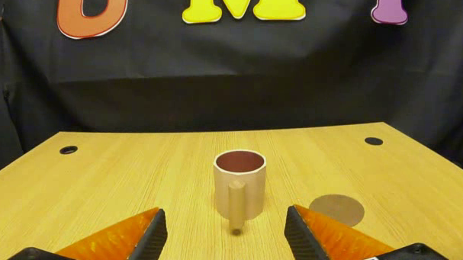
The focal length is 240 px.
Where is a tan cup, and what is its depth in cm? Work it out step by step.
Location: (238, 163)
Edges: (214, 190), (264, 190)
Span in pixels = 264 - 214 = 50 px
Actual span ≈ 6.6 cm
Distance from the camera = focal length * actual span / span in pixels = 240 * 6.6 / 50 = 31.7 cm
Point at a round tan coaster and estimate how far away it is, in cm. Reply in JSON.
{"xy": [339, 207], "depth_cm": 32.2}
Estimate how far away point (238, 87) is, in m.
0.65
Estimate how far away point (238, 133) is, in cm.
64.6
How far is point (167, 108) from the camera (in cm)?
67.2
